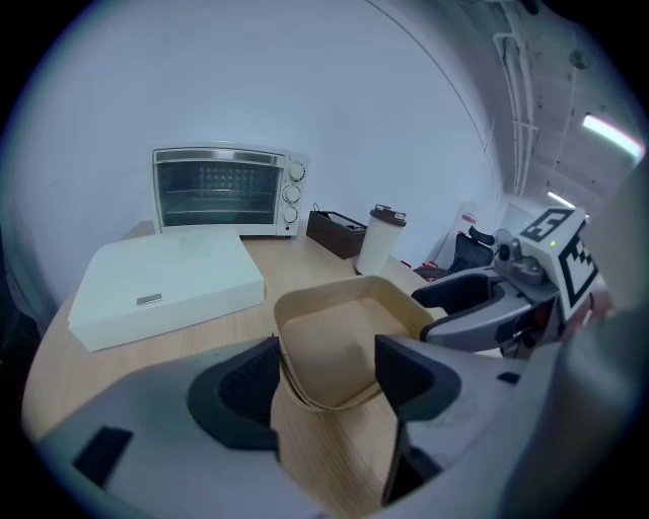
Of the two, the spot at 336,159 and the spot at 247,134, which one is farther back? The spot at 336,159
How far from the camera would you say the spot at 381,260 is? Roughly 375 mm
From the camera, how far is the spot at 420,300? Roughly 173 mm
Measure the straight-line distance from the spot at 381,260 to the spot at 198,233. Roughly 444 mm
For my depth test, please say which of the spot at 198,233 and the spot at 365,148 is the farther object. The spot at 365,148
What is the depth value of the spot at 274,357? Roughly 95 mm
